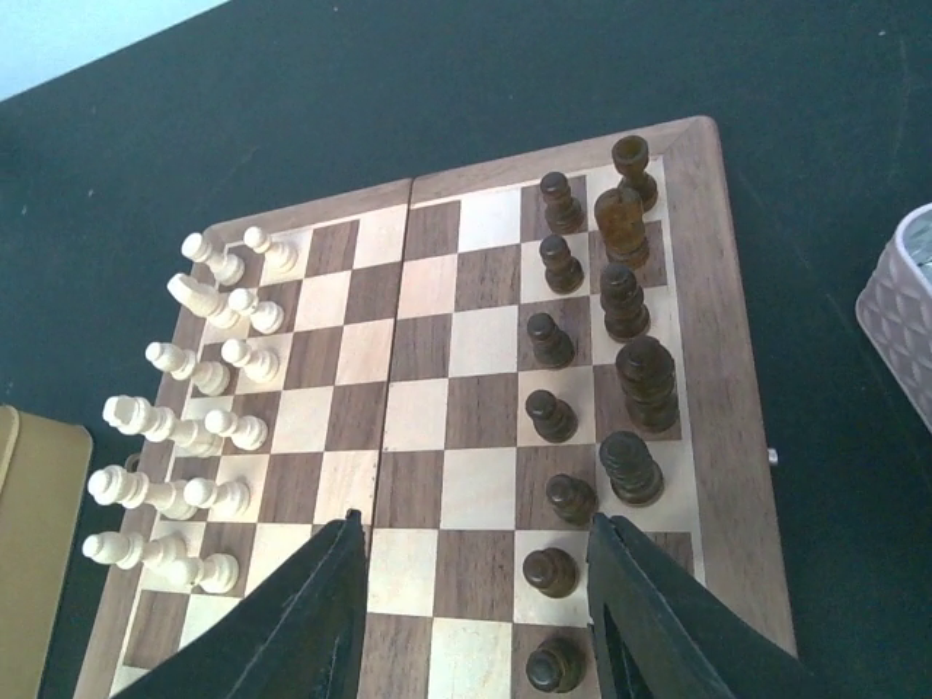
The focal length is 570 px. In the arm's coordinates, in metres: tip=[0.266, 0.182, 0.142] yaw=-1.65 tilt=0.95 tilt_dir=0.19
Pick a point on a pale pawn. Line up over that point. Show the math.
Pale pawn: pixel (224, 265)
Where the gripper would land: (602, 589)
Offset right in the picture ≈ -0.179 m
Offset up in the picture ≈ 0.162 m
Picture right, in the arm's axes = (cos(yaw), sin(yaw)) = (cos(-1.65), sin(-1.65)) = (-0.079, -0.997)
Picture up, in the arm's axes = (-sin(yaw), cos(yaw)) = (0.997, -0.079)
Move = offset right * picture right + offset up * picture up = -0.179 * (-0.079, -0.997) + 0.162 * (0.997, -0.079) = (0.176, 0.166) m
New position = tip + move = (0.266, 0.182) + (0.176, 0.166) = (0.442, 0.348) m
Length of the move = sqrt(0.176^2 + 0.166^2) = 0.242 m
Lined up already (within 0.02 m)? 0.242 >= 0.02, so no
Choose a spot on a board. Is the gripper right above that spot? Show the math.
Board: pixel (409, 302)
Where the gripper would land: (602, 589)
Offset right in the picture ≈ -0.071 m
Offset up in the picture ≈ 0.122 m
Picture right, in the arm's axes = (cos(yaw), sin(yaw)) = (cos(-1.65), sin(-1.65)) = (-0.079, -0.997)
Picture up, in the arm's axes = (-sin(yaw), cos(yaw)) = (0.997, -0.079)
Move = offset right * picture right + offset up * picture up = -0.071 * (-0.079, -0.997) + 0.122 * (0.997, -0.079) = (0.127, 0.061) m
New position = tip + move = (0.266, 0.182) + (0.127, 0.061) = (0.393, 0.243) m
Length of the move = sqrt(0.127^2 + 0.061^2) = 0.141 m
Lined up (within 0.02 m)? 0.141 >= 0.02, so no
